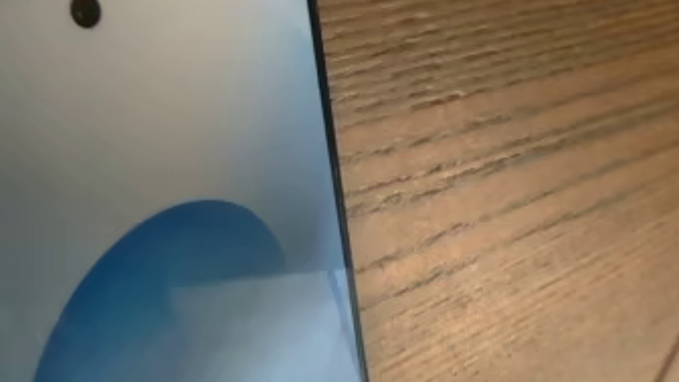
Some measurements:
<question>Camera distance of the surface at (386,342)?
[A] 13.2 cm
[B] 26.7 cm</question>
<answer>[A]</answer>
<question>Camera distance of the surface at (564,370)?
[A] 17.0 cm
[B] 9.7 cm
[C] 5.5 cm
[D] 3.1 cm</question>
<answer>[A]</answer>
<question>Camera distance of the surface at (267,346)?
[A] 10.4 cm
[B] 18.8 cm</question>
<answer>[A]</answer>
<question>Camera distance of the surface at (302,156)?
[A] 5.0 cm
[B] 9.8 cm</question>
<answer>[B]</answer>
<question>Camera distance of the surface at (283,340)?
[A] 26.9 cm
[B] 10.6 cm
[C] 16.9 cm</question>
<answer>[B]</answer>
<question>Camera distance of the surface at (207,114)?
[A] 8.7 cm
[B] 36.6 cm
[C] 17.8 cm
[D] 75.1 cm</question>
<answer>[A]</answer>
